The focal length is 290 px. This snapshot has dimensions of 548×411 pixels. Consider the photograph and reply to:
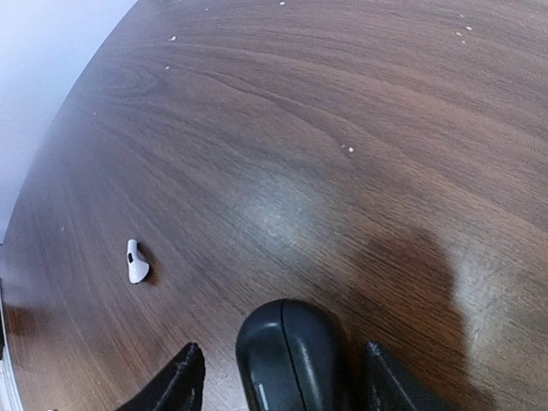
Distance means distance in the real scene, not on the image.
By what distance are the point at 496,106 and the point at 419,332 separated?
0.102m

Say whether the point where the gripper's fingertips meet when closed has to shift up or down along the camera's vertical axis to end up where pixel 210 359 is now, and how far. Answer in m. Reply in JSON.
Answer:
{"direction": "down", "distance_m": 0.021}

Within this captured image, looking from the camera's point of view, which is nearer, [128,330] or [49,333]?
[128,330]

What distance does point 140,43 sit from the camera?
0.326 m

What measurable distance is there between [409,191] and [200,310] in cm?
11.3

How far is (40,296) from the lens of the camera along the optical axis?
24.6cm

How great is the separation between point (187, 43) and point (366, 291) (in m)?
0.270

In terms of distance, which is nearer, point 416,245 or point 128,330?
point 416,245

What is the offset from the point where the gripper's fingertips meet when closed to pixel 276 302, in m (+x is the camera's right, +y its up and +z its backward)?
(-0.002, 0.019, -0.007)

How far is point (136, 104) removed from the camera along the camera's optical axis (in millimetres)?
250

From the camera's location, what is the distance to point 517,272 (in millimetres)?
79

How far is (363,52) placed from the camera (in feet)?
0.470

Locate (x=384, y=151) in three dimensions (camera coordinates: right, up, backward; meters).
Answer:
(0.046, 0.023, -0.120)

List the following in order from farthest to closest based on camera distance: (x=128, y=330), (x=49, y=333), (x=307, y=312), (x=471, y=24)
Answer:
(x=49, y=333)
(x=128, y=330)
(x=471, y=24)
(x=307, y=312)

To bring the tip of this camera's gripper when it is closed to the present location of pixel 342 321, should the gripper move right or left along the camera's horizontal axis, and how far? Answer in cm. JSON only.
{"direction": "right", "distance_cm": 2.3}

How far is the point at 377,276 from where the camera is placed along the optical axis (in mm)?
105

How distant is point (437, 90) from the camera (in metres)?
0.116

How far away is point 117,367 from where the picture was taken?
153mm

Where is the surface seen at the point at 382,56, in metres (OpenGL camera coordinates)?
(0.056, 0.079, -0.137)

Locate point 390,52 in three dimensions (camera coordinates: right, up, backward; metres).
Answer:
(0.061, 0.082, -0.135)

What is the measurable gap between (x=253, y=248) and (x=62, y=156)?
1.198 feet

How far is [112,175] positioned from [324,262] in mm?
203

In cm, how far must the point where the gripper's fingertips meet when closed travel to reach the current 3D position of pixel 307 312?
2.0

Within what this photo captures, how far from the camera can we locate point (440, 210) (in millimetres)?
101

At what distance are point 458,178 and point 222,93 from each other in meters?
0.154

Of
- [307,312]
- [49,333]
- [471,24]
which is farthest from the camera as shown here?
[49,333]
